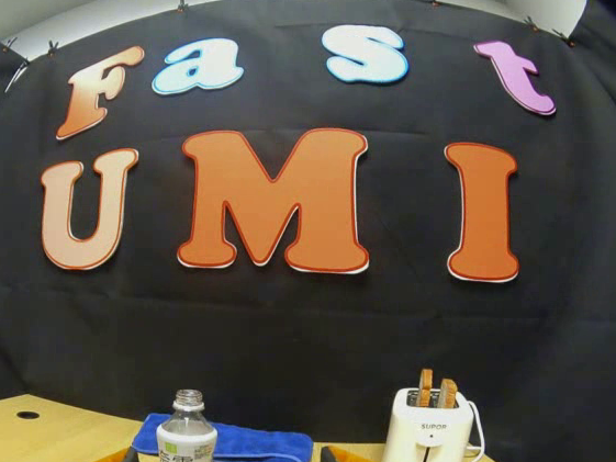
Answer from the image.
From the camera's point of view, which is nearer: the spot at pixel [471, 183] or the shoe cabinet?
No shoe cabinet in view, so I can't say.
Do you see a toaster anywhere? True or false?
true
